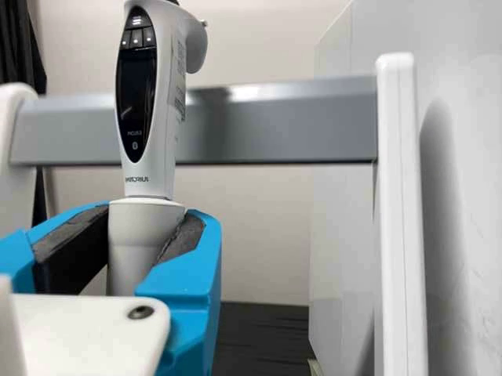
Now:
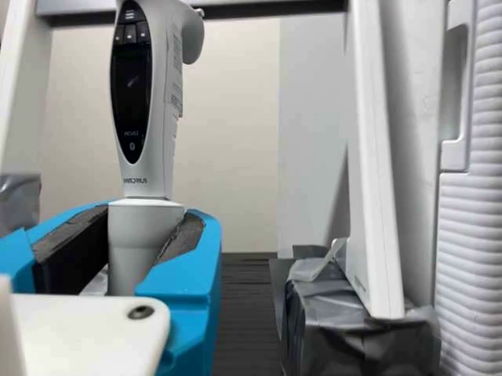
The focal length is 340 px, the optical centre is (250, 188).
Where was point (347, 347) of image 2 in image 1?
out of view
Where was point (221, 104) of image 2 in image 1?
hidden
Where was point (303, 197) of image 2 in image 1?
[335, 300]
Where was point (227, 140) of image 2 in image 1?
[264, 172]
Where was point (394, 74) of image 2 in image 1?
[443, 248]
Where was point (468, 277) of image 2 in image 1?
out of view
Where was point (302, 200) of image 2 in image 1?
[333, 300]
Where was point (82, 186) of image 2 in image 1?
hidden
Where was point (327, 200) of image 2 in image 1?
[359, 332]
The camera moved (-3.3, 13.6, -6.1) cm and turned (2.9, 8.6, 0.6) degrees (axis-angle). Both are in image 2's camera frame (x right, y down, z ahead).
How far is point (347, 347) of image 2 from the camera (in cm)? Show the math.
Same point in image 1: out of view, so can't triangulate
Estimated depth ≈ 21.5 cm
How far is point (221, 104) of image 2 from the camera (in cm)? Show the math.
Same point in image 1: hidden, so can't triangulate
Estimated depth ≈ 92.3 cm
